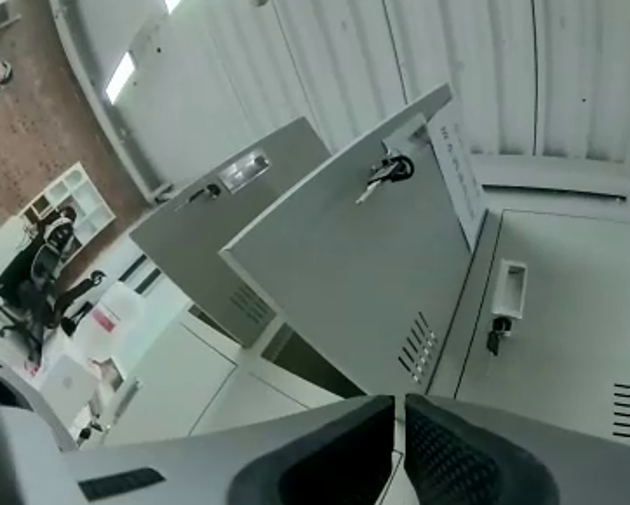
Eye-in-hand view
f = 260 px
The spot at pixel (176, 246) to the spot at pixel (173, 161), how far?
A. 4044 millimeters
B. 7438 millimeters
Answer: A
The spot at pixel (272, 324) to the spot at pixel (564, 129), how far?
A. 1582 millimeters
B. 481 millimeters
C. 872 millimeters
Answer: A
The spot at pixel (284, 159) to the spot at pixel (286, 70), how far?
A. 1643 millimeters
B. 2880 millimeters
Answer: A
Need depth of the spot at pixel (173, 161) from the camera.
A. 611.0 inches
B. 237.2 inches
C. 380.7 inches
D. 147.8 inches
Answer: D
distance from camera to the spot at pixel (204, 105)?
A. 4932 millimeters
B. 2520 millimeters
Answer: B
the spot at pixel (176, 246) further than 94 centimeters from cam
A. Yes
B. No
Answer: B
